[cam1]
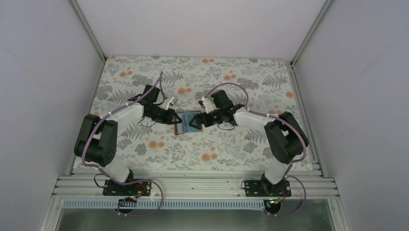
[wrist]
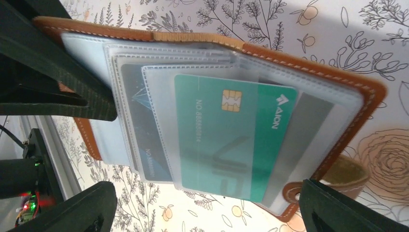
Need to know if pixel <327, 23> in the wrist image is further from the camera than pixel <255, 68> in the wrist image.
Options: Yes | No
Yes
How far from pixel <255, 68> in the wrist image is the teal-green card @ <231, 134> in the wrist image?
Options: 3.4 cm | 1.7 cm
3.4 cm
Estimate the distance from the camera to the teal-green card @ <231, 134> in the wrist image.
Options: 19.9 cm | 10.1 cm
10.1 cm
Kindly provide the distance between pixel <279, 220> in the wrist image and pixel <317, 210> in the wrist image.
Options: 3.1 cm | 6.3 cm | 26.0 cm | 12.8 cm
6.3 cm
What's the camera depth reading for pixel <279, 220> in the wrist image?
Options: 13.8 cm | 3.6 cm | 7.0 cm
13.8 cm
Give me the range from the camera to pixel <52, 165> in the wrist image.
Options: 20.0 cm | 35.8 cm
35.8 cm
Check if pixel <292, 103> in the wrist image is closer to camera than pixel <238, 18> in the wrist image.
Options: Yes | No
Yes
